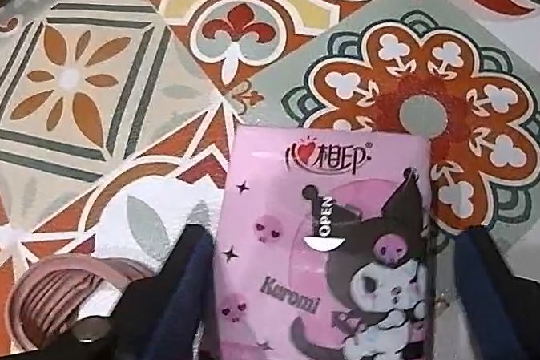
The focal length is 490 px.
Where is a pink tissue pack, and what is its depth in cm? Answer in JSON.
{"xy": [324, 285], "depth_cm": 10.2}
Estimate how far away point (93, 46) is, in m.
0.18
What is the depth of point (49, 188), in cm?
14.7
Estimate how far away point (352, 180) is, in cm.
11.5
